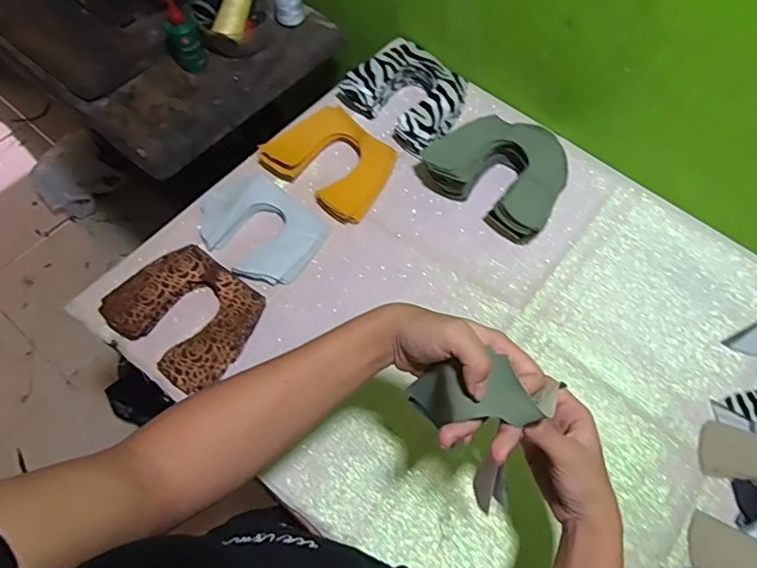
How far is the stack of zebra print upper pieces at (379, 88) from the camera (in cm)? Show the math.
Opposite edges: (358, 64), (449, 131)
True size ≈ 16.4 cm
Size in pixels = √((449 - 358)² + (131 - 64)²) = 113 px
Focal length ≈ 540 px
Distance from the camera = focal length · true size / size in pixels = 540 · 16.4 / 113 = 78.4 cm
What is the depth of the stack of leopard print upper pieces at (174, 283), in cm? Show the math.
Opposite edges: (120, 284), (221, 378)
True size ≈ 16.1 cm
Size in pixels = √((221 - 120)² + (378 - 284)²) = 138 px
Distance from the camera = focal length · true size / size in pixels = 540 · 16.1 / 138 = 63.0 cm
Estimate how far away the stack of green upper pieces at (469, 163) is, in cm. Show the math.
Opposite edges: (424, 149), (544, 227)
True size ≈ 19.2 cm
Size in pixels = √((544 - 424)² + (227 - 149)²) = 143 px
Distance from the camera = focal length · true size / size in pixels = 540 · 19.2 / 143 = 72.5 cm
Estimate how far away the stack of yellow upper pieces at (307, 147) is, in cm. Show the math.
Opposite edges: (281, 131), (376, 199)
True size ≈ 15.8 cm
Size in pixels = √((376 - 281)² + (199 - 131)²) = 117 px
Distance from the camera = focal length · true size / size in pixels = 540 · 15.8 / 117 = 72.9 cm
